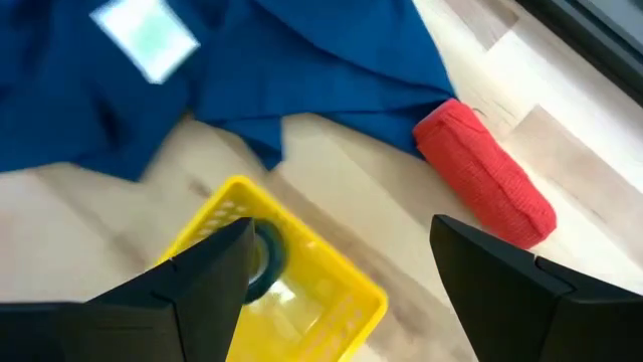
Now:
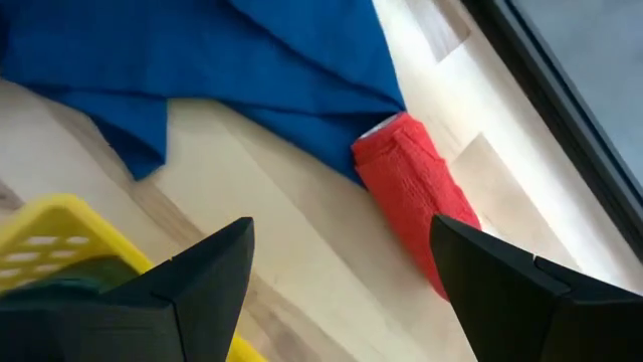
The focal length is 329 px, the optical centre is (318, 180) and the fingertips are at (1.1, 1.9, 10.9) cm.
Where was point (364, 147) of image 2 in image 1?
[420, 130]
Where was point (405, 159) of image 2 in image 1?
[452, 135]
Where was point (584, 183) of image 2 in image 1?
out of view
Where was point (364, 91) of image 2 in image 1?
[418, 87]
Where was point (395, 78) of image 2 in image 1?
[445, 72]
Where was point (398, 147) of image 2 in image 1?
[445, 126]
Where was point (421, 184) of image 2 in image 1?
[469, 153]
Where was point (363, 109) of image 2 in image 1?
[418, 101]
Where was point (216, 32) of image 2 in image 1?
[305, 66]
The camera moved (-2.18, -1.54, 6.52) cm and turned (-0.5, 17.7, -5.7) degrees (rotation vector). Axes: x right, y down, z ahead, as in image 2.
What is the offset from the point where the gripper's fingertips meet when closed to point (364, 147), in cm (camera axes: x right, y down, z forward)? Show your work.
Same point in image 1: (420, 130)
Lens distortion: small
With the camera's turn undone = (420, 130) rotated by (0.5, -17.7, 5.7) degrees = (320, 134)
Disparity in x = 320 - 364 = -44 px
Pixels from centre = 320 - 318 = 2 px
Depth = (focal length * move right - pixels from centre * move ahead) / disparity = (329 * (-2.18) - 2 * 6.52) / (-44) = (-717.22 - 13.04) / (-44) = -730.26 / (-44) = 16.6 cm
Right of the camera = (x - centre x) * depth / focal length = (364 - 318) * 16.6 / 329 = 2.3 cm
Down from the camera = (y - centre y) * depth / focal length = (147 - 180) * 16.6 / 329 = -1.7 cm
From the fingertips = (right, down, depth) - fingertips = (2.3, -1.7, 16.6) - (1.1, 1.9, 10.9) = (1.2, -3.6, 5.7) cm
Between the fingers? no
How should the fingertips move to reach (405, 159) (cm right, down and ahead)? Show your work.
Same point in image 1: (452, 135)
Lens distortion: small
With the camera's turn undone = (452, 135) rotated by (0.5, -17.7, 5.7) degrees = (347, 143)
Disparity in x = 347 - 405 = -58 px
Pixels from centre = 347 - 318 = 29 px
Depth = (focal length * move right - pixels from centre * move ahead) / disparity = (329 * (-2.18) - 29 * 6.52) / (-58) = (-717.22 - 189.08) / (-58) = -906.3 / (-58) = 15.6 cm
Right of the camera = (x - centre x) * depth / focal length = (405 - 318) * 15.6 / 329 = 4.1 cm
Down from the camera = (y - centre y) * depth / focal length = (159 - 180) * 15.6 / 329 = -1.0 cm
From the fingertips = (right, down, depth) - fingertips = (4.1, -1.0, 15.6) - (1.1, 1.9, 10.9) = (3.0, -2.9, 4.7) cm
Between the fingers? no
